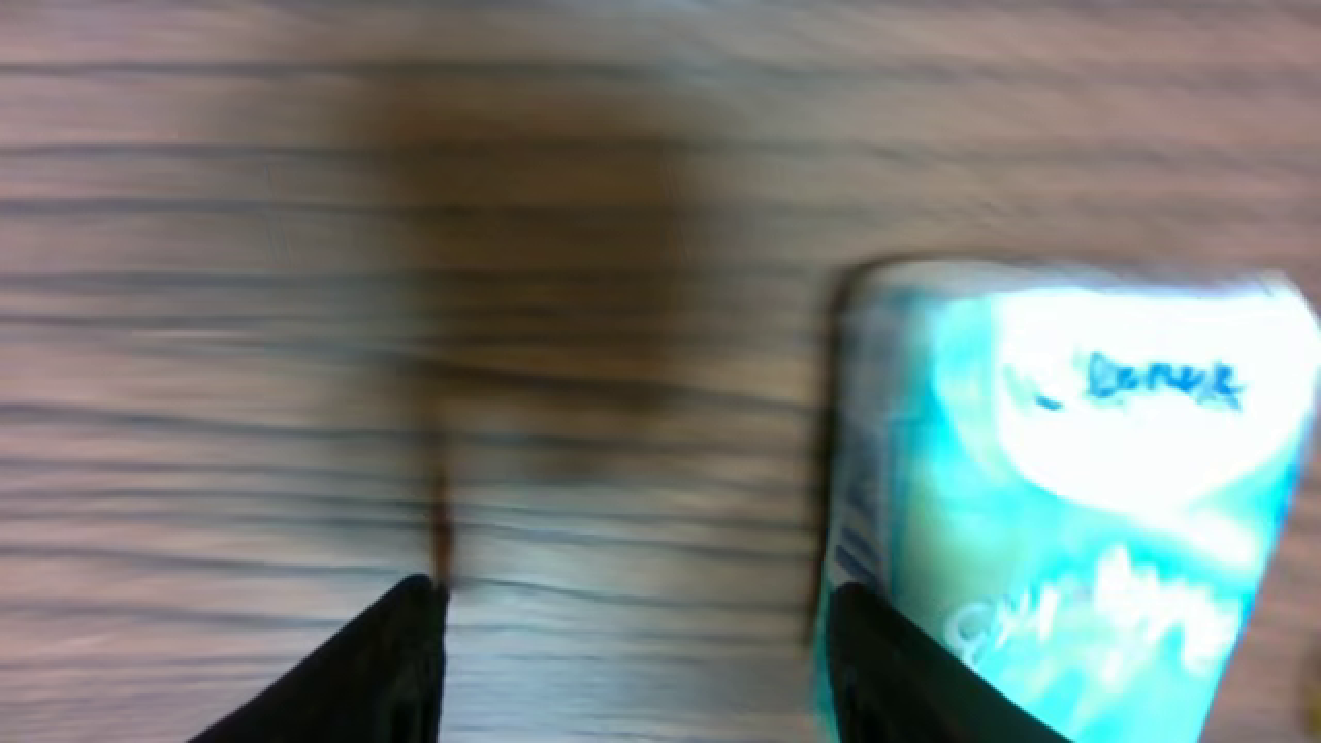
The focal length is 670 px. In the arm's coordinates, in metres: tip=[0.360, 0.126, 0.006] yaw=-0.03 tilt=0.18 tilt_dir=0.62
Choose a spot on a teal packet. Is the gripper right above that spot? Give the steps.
Teal packet: at (1094, 382)
Going straight down, the gripper lands at: (642, 563)
Gap right in the image ≈ 0.063 m
Gap up in the image ≈ 0.032 m
Image right, in the arm's axes = (cos(yaw), sin(yaw)) = (cos(-0.03), sin(-0.03)) = (1.000, -0.030)
Image up, in the arm's axes = (-sin(yaw), cos(yaw)) = (0.030, 1.000)
Move = gap right × image right + gap up × image up = 0.063 × (1.000, -0.030) + 0.032 × (0.030, 1.000) = (0.064, 0.030) m
Goal = tip + move = (0.360, 0.126) + (0.064, 0.030) = (0.424, 0.156) m
Length of the move = √(0.064² + 0.030²) = 0.071 m
Lined up (within 0.02 m)? 0.071 ≥ 0.02, so no
